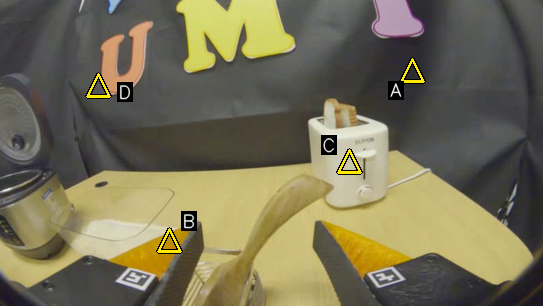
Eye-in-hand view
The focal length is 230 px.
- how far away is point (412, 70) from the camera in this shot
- Approximately 0.467 metres.
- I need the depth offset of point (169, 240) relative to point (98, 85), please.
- Approximately -0.597 metres.
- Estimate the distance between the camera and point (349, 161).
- Approximately 0.381 metres.
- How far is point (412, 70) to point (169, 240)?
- Approximately 0.632 metres.
